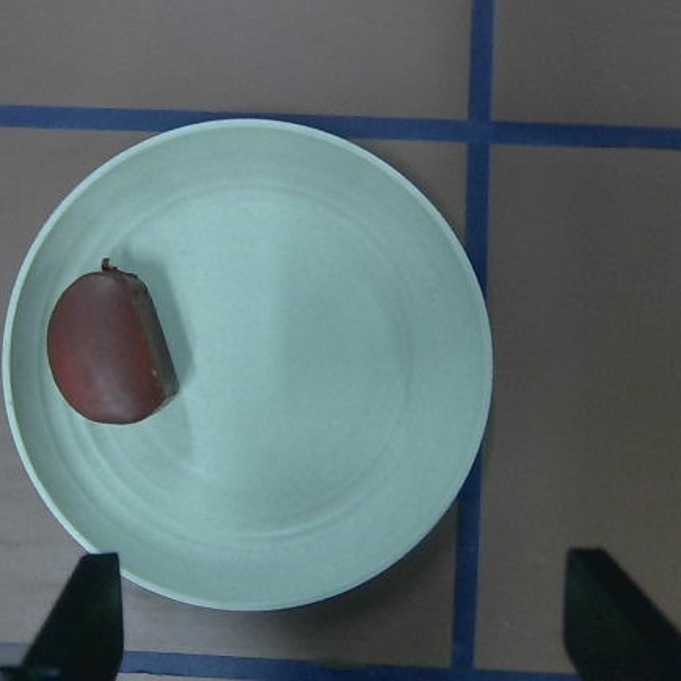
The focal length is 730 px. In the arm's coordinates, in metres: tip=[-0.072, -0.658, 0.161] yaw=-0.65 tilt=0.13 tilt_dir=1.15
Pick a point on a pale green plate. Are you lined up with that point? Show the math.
Pale green plate: at (314, 289)
Going straight down, the gripper lands at: (321, 444)
Gap right in the image: about -0.003 m
Gap up in the image: about 0.068 m
Image right, in the arm's axes = (cos(yaw), sin(yaw)) = (cos(-0.65), sin(-0.65)) = (0.796, -0.605)
Image up, in the arm's axes = (-sin(yaw), cos(yaw)) = (0.605, 0.796)
Move = gap right * image right + gap up * image up = -0.003 * (0.796, -0.605) + 0.068 * (0.605, 0.796) = (0.039, 0.056) m
Target = tip + move = (-0.072, -0.658) + (0.039, 0.056) = (-0.033, -0.602) m
Distance to move = sqrt(0.039^2 + 0.056^2) = 0.068 m
Lined up (within 0.02 m)? 0.068 >= 0.02, so no
